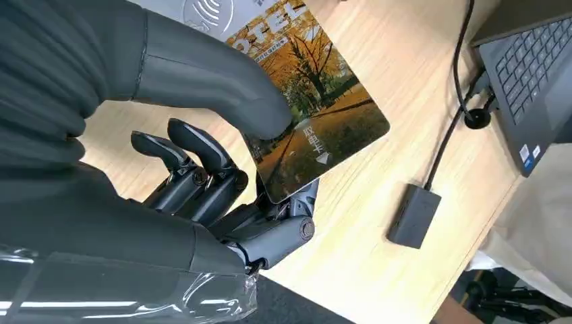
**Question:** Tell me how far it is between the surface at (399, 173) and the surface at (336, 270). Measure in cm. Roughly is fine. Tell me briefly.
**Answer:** About 13 cm apart.

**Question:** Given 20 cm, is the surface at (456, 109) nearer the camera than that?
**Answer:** no

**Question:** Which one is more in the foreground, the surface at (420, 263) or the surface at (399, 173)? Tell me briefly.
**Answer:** The surface at (399, 173), it seems.

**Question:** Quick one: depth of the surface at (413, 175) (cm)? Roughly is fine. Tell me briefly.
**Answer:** About 35 cm.

